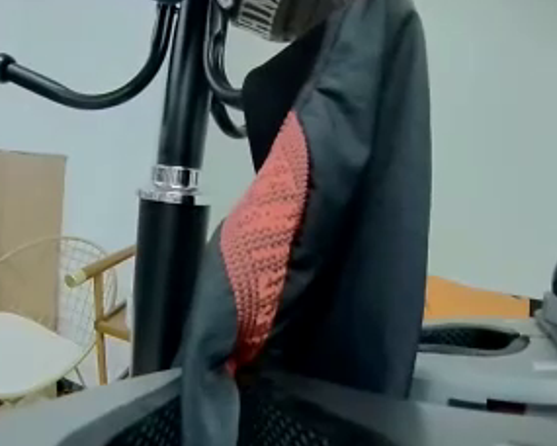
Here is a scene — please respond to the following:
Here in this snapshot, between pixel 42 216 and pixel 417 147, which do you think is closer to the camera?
pixel 417 147

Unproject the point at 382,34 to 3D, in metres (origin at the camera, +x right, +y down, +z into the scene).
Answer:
(0.038, -0.065, 0.093)

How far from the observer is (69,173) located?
2.708 ft

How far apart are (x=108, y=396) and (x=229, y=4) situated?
208 millimetres

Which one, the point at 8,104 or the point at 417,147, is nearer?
the point at 417,147

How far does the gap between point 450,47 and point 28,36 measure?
5.156 ft

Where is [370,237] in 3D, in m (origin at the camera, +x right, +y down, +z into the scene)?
(0.031, 0.005, 0.099)

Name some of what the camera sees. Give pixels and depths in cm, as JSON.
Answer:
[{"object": "white round chair", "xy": [18, 355], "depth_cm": 55.1}, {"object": "pole", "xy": [169, 257], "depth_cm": 18.1}, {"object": "jacket", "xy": [358, 198], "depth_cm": 10.0}]

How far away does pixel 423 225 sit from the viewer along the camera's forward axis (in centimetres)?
9.6

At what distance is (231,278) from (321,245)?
0.106 ft

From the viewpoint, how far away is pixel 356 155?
0.315ft

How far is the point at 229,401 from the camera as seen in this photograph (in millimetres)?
77

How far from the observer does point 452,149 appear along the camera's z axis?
0.935 metres

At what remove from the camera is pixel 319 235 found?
0.316ft

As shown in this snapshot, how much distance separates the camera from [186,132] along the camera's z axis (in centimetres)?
17.6

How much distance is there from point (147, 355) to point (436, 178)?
3.306 ft

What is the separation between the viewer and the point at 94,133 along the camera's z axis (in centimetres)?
80.6

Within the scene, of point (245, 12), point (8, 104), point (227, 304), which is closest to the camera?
point (227, 304)
